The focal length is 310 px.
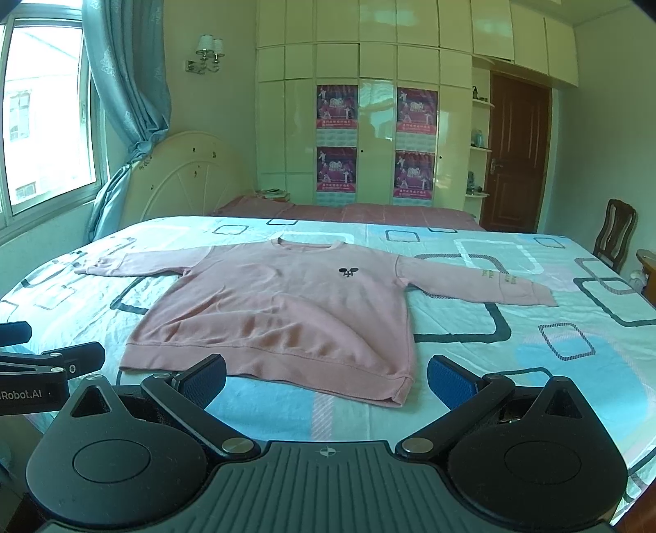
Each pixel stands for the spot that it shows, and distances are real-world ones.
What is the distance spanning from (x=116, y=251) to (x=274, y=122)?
243.8cm

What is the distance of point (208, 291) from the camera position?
612mm

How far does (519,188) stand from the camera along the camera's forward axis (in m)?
3.050

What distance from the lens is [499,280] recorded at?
669 mm

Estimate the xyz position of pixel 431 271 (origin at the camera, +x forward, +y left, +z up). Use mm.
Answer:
(719, -252, 30)

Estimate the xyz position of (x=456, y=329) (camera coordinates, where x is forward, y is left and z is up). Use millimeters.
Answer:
(505, -227, -82)

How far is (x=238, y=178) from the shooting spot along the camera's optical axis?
8.164 ft

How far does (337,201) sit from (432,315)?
2.612m

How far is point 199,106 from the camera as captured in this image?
5.784 feet

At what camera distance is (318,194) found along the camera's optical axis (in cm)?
300.0

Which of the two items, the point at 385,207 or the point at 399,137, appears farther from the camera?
the point at 399,137

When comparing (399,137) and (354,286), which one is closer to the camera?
(354,286)

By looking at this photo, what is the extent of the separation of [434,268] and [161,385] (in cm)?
72.8

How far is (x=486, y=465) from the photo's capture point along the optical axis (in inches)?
1.81

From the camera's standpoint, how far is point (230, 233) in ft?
3.218

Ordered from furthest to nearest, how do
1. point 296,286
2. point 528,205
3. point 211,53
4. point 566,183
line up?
1. point 528,205
2. point 566,183
3. point 211,53
4. point 296,286

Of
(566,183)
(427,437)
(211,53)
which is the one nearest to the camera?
(427,437)

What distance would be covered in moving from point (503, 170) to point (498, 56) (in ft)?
4.498

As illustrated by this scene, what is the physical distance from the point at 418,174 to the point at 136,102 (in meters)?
2.493

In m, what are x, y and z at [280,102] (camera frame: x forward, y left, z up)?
(2.609, 0.477, 1.775)

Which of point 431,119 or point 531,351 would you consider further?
point 431,119

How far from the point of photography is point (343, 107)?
2.576 m

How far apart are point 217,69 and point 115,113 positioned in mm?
966
